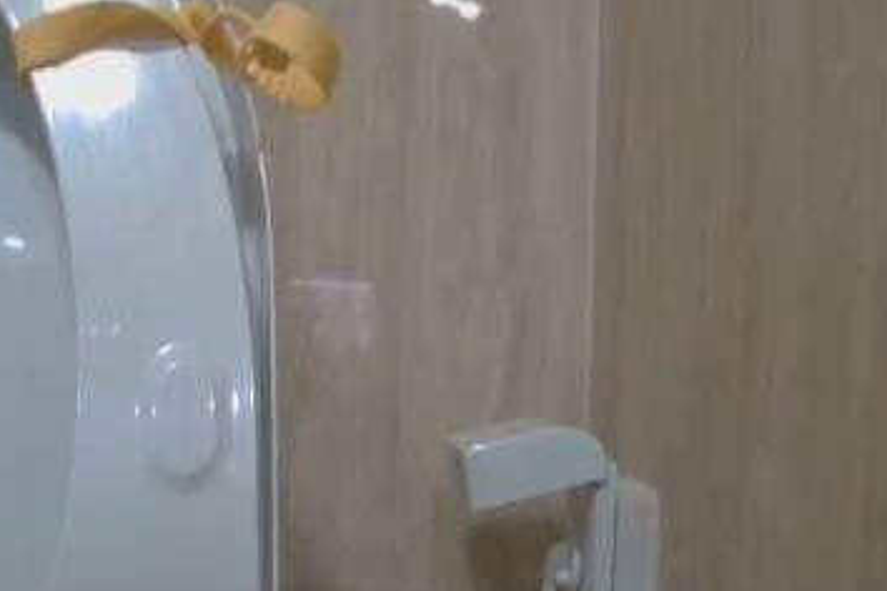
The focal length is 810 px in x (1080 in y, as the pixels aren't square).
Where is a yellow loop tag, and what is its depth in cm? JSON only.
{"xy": [281, 51], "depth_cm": 41.1}
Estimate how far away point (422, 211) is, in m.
0.689
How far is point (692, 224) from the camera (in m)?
0.624
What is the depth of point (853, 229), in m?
0.443
